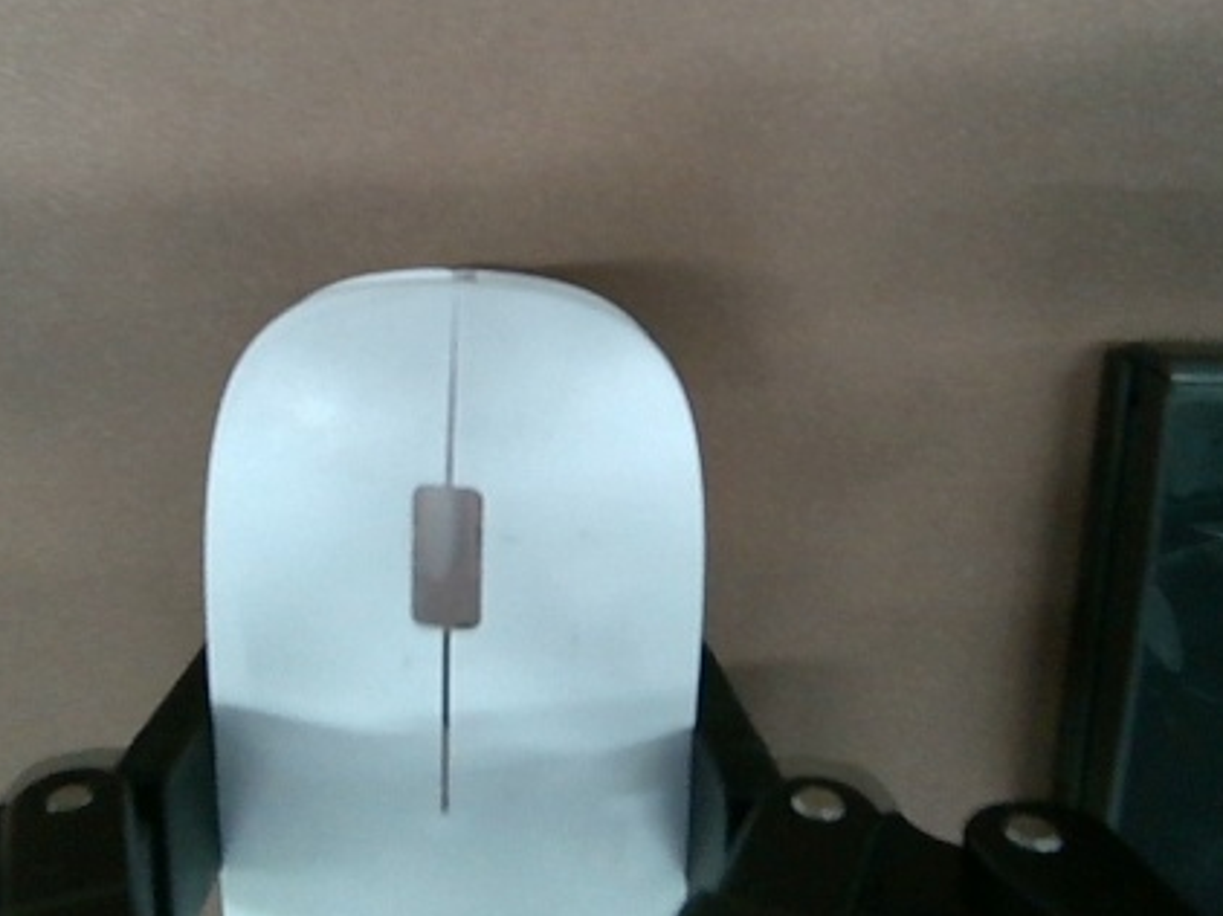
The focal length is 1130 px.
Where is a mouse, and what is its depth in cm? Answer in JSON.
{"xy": [453, 471], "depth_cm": 12.1}
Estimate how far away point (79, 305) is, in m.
0.148
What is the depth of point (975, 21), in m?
0.134
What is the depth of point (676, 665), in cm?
12.5
